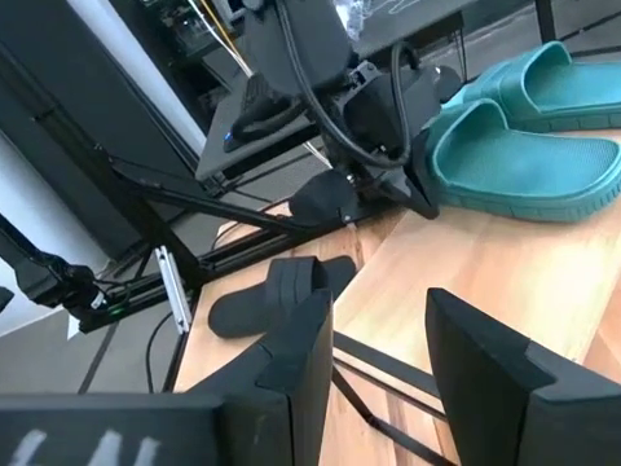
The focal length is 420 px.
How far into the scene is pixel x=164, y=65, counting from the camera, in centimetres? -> 349.6 cm
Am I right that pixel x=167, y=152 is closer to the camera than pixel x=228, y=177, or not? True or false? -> False
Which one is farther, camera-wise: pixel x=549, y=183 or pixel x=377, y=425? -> Pixel x=377, y=425
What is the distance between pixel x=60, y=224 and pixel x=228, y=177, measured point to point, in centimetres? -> 246.8 cm
